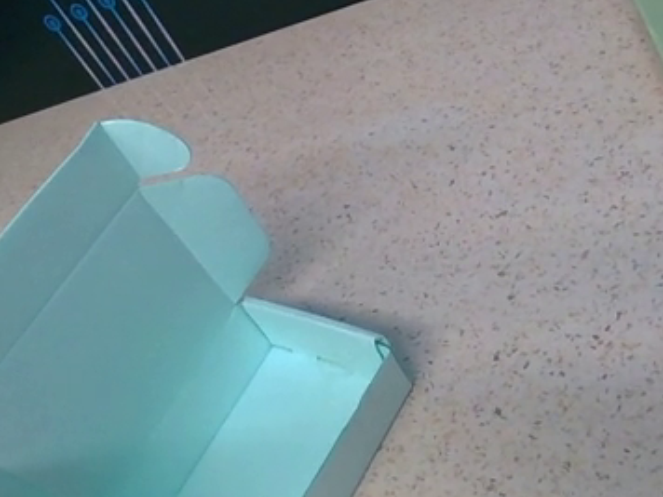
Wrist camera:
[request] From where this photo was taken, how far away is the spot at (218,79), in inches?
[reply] ~27.2 inches
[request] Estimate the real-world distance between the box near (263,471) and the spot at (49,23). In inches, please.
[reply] ~22.0 inches
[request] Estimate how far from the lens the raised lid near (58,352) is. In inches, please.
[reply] ~12.4 inches
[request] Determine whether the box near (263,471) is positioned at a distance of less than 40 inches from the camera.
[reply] yes
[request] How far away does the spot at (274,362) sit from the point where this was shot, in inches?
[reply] ~16.9 inches
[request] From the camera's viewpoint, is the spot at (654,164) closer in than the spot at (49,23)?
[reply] yes
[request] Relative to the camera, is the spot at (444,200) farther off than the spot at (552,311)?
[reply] yes
